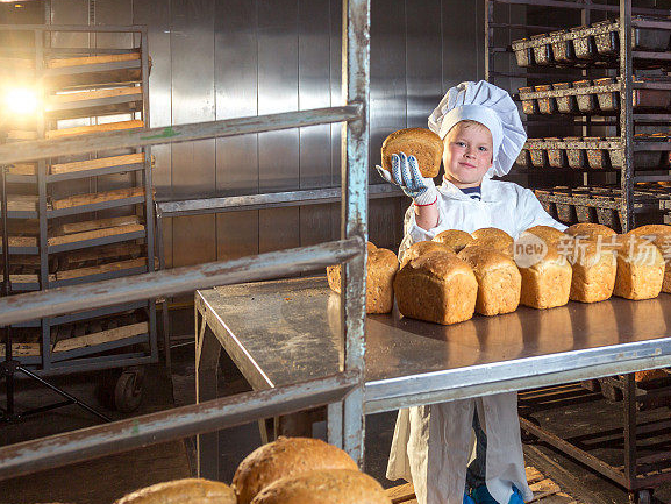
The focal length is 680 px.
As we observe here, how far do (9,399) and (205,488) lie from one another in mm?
2916

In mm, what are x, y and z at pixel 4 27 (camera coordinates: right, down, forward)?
(-1725, -1168, 3485)

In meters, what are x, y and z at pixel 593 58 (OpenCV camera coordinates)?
(1.36, -1.02, 3.66)

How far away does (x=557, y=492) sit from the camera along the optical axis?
7.31 ft

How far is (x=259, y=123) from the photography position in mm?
1040

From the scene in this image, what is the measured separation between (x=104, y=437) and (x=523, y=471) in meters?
1.48

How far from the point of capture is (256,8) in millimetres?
5988

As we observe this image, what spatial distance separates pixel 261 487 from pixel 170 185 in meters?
5.07

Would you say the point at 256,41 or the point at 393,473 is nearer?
the point at 393,473

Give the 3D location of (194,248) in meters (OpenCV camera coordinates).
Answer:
(-1.24, -0.03, 5.99)

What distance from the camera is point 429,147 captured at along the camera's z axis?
2.35m

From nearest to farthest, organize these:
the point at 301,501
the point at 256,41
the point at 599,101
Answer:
1. the point at 301,501
2. the point at 599,101
3. the point at 256,41

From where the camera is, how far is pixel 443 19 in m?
6.62

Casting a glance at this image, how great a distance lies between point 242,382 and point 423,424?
244 centimetres

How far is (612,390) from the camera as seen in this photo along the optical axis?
3400 millimetres

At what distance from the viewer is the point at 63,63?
372 cm

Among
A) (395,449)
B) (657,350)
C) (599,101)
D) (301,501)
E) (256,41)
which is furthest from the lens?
(256,41)

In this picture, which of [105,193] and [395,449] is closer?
[395,449]

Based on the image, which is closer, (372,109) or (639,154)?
(639,154)

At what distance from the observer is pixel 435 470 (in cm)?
204

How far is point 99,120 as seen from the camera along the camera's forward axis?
551 centimetres

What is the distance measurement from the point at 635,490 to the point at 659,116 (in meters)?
1.96

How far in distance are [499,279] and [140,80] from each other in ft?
9.24
